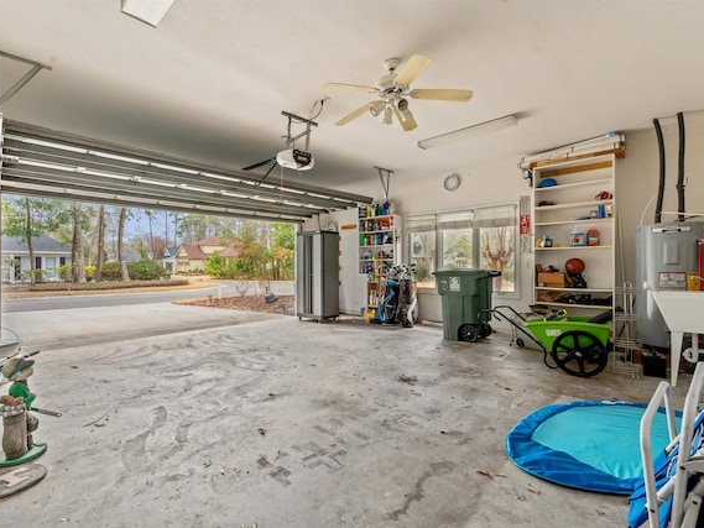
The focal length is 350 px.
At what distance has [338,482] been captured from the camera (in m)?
2.08

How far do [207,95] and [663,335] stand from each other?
6.14m

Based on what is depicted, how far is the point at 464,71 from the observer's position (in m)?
3.62

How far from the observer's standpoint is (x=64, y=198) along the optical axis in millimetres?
5953

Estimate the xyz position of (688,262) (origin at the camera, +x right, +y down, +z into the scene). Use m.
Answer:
(3.99, -0.01, 4.34)

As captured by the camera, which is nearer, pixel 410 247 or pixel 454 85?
pixel 454 85

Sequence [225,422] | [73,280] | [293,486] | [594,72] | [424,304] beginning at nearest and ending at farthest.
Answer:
[293,486], [225,422], [594,72], [424,304], [73,280]

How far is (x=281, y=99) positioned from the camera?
412cm

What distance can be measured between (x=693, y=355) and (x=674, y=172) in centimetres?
270

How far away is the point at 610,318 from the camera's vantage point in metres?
4.52

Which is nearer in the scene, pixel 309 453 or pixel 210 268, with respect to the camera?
pixel 309 453

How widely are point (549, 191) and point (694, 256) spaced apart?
2271 mm

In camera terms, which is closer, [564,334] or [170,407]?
[170,407]

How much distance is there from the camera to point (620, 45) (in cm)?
321

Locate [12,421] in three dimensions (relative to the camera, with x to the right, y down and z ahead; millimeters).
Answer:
(-2208, 1023, 2210)

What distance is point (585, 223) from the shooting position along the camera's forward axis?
5.74 metres

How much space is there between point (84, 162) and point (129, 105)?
931 mm

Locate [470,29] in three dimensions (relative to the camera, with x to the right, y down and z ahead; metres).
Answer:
(0.98, -1.95, 2.97)

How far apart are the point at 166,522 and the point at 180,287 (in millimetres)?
18601

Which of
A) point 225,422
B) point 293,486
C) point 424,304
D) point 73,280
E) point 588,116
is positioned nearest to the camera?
point 293,486

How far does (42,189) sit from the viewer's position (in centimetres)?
561

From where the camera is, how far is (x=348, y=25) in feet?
9.40

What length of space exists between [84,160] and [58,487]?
12.4ft
